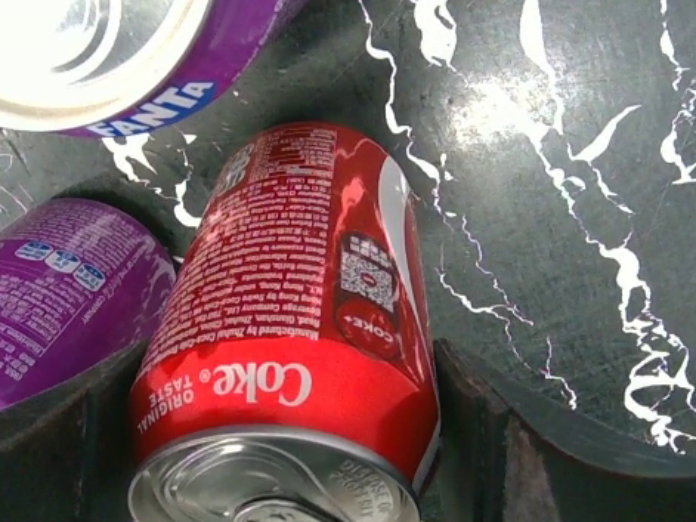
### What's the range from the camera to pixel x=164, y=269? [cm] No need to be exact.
~20 cm

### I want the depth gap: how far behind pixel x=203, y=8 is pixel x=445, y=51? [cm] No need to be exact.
~11 cm

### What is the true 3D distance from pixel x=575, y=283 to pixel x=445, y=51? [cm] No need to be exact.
~10 cm

